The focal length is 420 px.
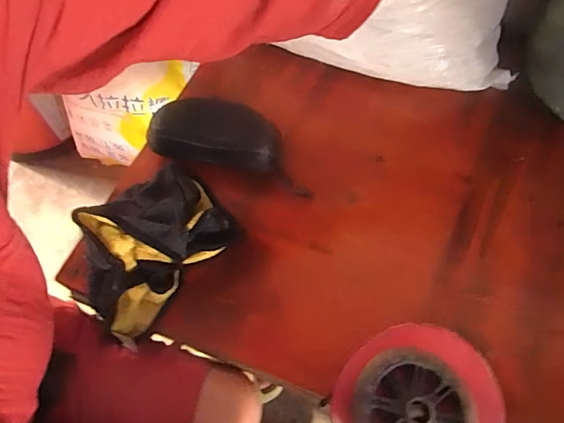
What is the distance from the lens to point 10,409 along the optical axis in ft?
0.88

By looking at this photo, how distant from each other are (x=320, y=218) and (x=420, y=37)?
0.25 m

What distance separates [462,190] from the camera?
506 millimetres

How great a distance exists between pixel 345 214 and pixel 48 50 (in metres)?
0.34

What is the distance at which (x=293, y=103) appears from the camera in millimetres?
562

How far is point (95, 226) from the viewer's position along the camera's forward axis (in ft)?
1.33

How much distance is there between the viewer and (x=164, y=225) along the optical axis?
1.365ft

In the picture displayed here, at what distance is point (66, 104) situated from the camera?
86.9 cm

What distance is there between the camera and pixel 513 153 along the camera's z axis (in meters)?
0.53

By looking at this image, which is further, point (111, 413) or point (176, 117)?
point (176, 117)

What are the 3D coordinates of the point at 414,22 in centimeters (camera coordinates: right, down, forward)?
(15.7, -22.4, 49.6)

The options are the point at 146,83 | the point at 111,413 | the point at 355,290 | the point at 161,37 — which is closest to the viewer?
the point at 161,37

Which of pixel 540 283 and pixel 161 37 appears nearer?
pixel 161 37

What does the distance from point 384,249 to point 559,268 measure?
191 millimetres

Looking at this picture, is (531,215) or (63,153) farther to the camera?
(63,153)

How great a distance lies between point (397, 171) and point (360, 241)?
0.347 feet

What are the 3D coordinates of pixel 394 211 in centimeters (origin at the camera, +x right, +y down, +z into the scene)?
(13.2, 0.0, 49.3)

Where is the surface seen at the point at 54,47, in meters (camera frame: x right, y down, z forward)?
(-0.126, -0.091, 0.232)

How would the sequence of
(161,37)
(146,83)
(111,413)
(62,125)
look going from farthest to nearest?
1. (62,125)
2. (146,83)
3. (111,413)
4. (161,37)

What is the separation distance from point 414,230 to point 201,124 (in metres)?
0.28

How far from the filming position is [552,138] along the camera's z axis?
21.84 inches

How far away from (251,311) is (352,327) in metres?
0.11

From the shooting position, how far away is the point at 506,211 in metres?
0.49
